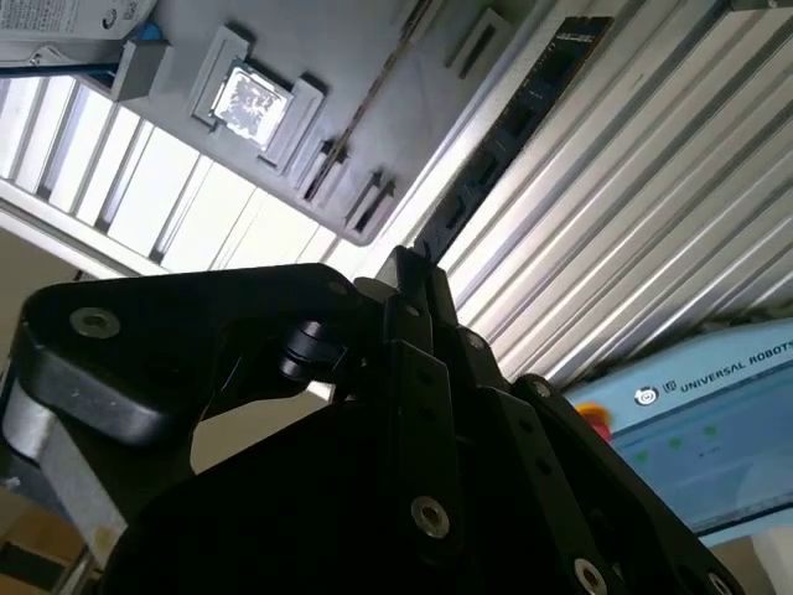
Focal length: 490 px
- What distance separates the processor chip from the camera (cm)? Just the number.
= 27.6
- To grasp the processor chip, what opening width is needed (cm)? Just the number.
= 3.6
